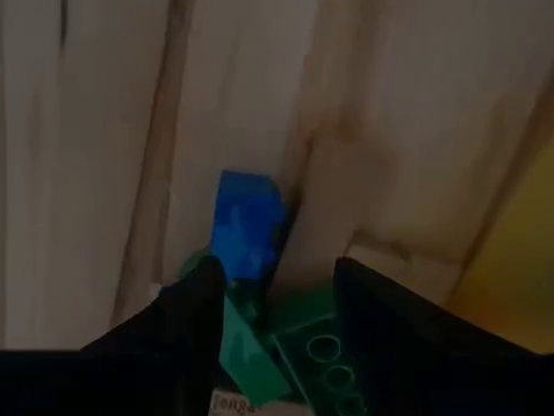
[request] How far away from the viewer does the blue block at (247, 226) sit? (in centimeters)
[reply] 13.7 centimeters
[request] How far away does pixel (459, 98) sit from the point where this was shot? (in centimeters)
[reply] 15.1 centimeters
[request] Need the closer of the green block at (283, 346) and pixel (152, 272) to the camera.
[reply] The green block at (283, 346)
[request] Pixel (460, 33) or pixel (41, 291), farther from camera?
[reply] Pixel (41, 291)
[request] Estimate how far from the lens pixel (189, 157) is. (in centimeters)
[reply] 15.3 centimeters
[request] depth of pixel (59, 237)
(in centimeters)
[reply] 16.1 centimeters
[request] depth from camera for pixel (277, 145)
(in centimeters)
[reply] 15.3 centimeters
